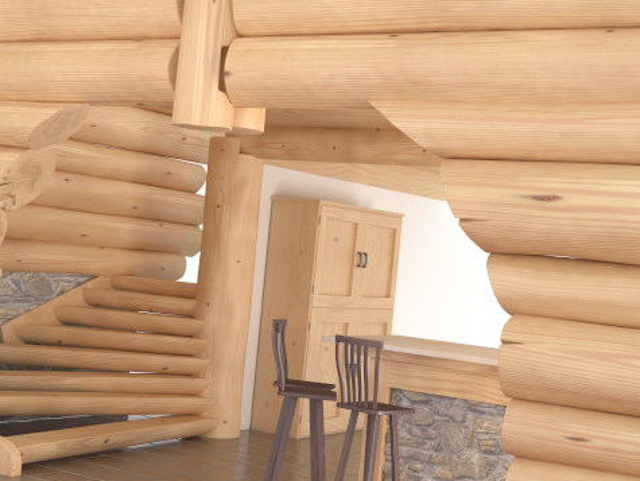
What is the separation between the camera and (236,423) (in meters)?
11.6

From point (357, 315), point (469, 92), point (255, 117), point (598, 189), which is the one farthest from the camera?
point (357, 315)

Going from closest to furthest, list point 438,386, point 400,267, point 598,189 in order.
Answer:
point 598,189, point 438,386, point 400,267

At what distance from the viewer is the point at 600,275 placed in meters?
6.33

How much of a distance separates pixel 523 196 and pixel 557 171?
0.22 meters

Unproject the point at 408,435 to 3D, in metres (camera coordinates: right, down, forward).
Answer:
(0.64, 1.41, 8.64)

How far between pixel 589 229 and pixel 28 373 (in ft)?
19.4

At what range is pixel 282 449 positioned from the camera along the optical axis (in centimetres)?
853

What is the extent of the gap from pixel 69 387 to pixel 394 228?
4.41 meters

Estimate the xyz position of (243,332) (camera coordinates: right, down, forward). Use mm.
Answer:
(-752, 895, 11636)

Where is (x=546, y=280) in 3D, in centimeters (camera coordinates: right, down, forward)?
(121, 22, 644)

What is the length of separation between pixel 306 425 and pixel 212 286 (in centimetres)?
177

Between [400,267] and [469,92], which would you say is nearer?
[469,92]

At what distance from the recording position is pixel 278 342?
849 cm

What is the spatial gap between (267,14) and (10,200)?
8.77ft

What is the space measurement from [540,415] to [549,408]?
0.20 feet

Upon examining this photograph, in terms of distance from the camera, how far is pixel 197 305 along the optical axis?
38.1ft

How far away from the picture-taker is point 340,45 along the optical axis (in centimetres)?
714

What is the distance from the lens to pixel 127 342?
11.3m

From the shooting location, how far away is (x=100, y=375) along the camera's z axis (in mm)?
10856

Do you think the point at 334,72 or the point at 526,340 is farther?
the point at 334,72

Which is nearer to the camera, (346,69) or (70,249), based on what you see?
(346,69)

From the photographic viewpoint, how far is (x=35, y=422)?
445 inches
